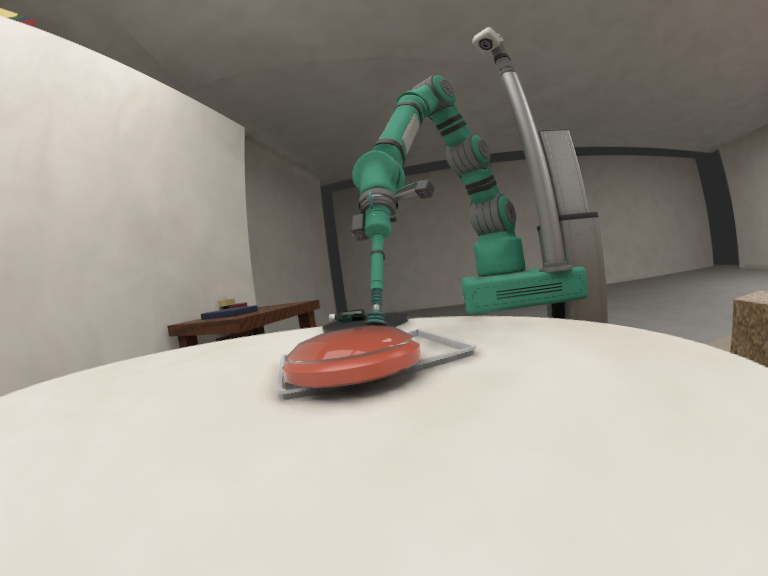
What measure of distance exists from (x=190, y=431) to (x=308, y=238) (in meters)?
5.116

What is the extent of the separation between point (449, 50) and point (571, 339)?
3.213m

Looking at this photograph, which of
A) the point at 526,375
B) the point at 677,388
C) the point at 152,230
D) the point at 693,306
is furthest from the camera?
the point at 693,306

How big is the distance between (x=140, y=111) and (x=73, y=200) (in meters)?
0.713

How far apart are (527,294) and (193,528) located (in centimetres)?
71.6

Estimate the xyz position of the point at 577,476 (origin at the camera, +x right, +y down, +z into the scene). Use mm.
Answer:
(108, 105, 115)

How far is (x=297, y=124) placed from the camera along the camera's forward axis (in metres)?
3.484

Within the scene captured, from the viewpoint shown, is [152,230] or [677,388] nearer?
[677,388]

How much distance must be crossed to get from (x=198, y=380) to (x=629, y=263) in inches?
322.28

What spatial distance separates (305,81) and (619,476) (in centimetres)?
356.0

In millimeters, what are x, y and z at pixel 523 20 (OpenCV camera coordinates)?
(1317, -2525, 1723)

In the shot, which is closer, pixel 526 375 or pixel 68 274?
pixel 526 375

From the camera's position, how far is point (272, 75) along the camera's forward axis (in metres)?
2.337

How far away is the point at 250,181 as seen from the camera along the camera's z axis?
11.660ft

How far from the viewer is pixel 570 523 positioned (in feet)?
0.280

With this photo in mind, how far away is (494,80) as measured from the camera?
9.298 ft

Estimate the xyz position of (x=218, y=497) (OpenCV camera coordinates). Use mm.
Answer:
(-106, 135, 134)

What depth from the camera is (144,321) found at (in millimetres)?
1177

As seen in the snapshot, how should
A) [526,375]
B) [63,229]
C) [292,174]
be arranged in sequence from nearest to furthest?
[526,375]
[63,229]
[292,174]

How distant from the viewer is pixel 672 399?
139 mm

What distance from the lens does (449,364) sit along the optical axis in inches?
14.38

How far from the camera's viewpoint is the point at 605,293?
0.652 meters

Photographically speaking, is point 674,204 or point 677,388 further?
point 674,204
